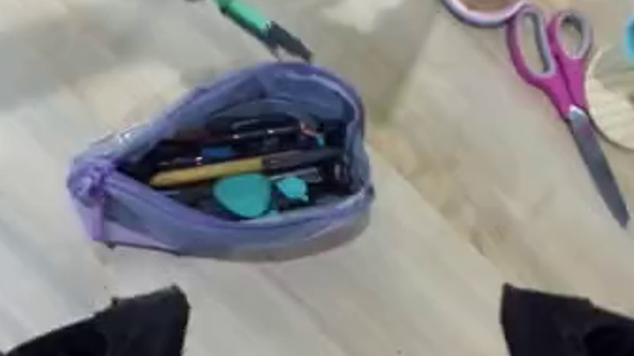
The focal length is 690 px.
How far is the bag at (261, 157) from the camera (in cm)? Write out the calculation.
Real size ≈ 20.8 cm
Endpoints: (69, 179), (365, 146)
Apparent size = sqrt((365 - 69)^2 + (179 - 146)^2) = 298 px
Depth = focal length * real size / apparent size = 690 * 20.8 / 298 = 48.2 cm
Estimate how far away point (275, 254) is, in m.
0.544
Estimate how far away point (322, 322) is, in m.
0.543
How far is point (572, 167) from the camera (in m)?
0.600
